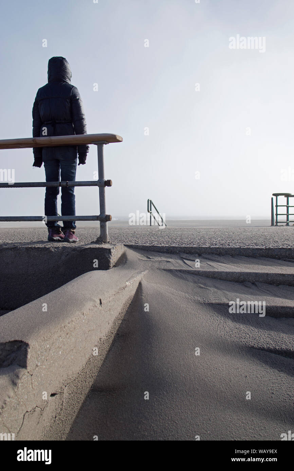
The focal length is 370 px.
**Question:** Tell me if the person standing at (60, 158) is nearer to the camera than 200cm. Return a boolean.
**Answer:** false

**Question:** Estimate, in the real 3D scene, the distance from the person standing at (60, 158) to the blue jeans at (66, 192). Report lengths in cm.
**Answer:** I get 31.4cm.

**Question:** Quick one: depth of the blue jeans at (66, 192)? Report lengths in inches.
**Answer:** Its depth is about 130.9in.

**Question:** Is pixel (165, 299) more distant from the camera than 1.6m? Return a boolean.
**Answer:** true

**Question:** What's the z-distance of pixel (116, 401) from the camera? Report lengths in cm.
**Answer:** Its depth is about 187.9cm.

